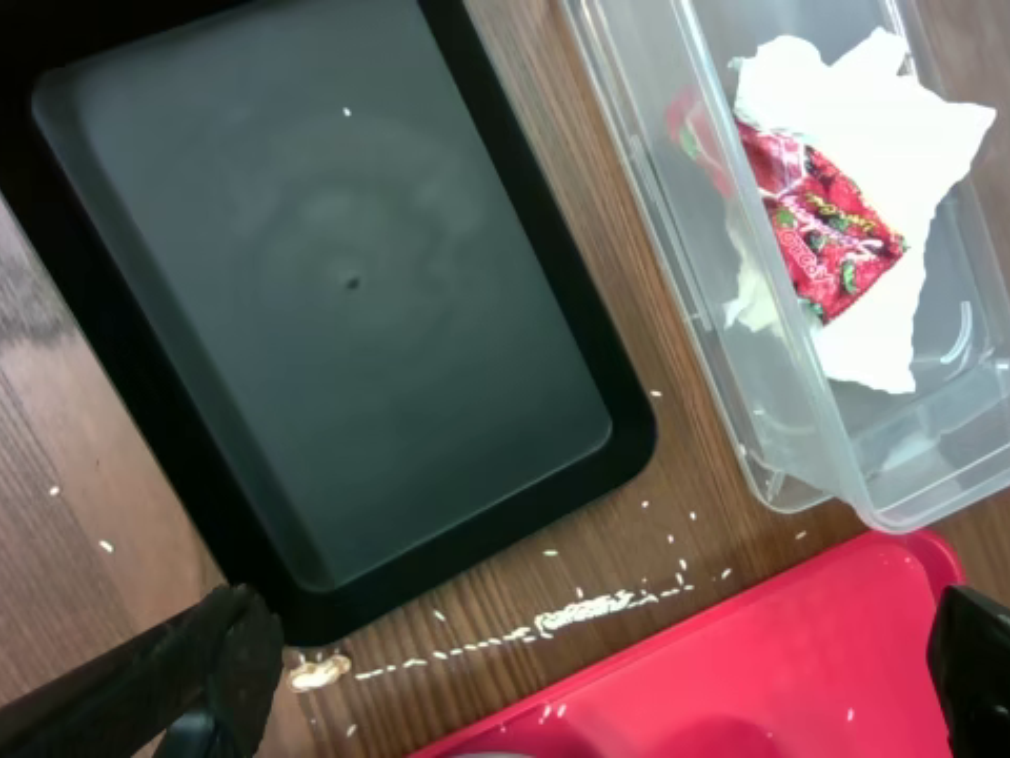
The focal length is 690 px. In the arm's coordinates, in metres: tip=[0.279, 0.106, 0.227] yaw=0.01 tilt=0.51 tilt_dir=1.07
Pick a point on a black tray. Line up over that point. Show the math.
Black tray: at (381, 392)
Going straight down, the gripper lands at: (468, 443)
Offset right in the picture ~ -0.040 m
Offset up in the picture ~ 0.024 m
Picture right, in the arm's axes = (cos(yaw), sin(yaw)) = (cos(0.01), sin(0.01)) = (1.000, 0.010)
Picture up, in the arm's axes = (-sin(yaw), cos(yaw)) = (-0.010, 1.000)
Move = offset right * picture right + offset up * picture up = -0.040 * (1.000, 0.010) + 0.024 * (-0.010, 1.000) = (-0.040, 0.024) m
Goal = tip + move = (0.279, 0.106) + (-0.040, 0.024) = (0.239, 0.130) m
Distance to move = sqrt((-0.040)**2 + 0.024**2) = 0.047 m
Lined up before moving (within 0.02 m)? 0.047 >= 0.02, so no
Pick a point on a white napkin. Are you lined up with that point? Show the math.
White napkin: at (901, 137)
Going straight down, the gripper lands at: (468, 443)
Offset right in the picture ~ 0.207 m
Offset up in the picture ~ 0.153 m
Picture right, in the arm's axes = (cos(yaw), sin(yaw)) = (cos(0.01), sin(0.01)) = (1.000, 0.010)
Picture up, in the arm's axes = (-sin(yaw), cos(yaw)) = (-0.010, 1.000)
Move = offset right * picture right + offset up * picture up = 0.207 * (1.000, 0.010) + 0.153 * (-0.010, 1.000) = (0.205, 0.155) m
Goal = tip + move = (0.279, 0.106) + (0.205, 0.155) = (0.484, 0.261) m
Distance to move = sqrt(0.205**2 + 0.155**2) = 0.257 m
Lined up (within 0.02 m)? 0.257 >= 0.02, so no
